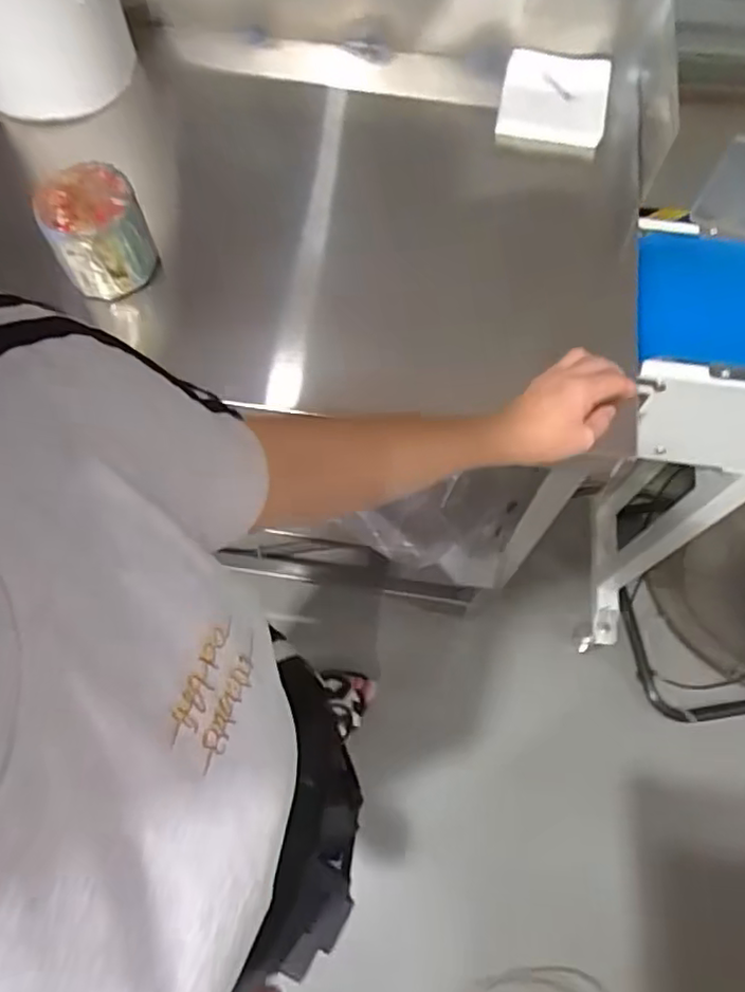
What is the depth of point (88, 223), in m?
0.588
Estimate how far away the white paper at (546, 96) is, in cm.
78.7
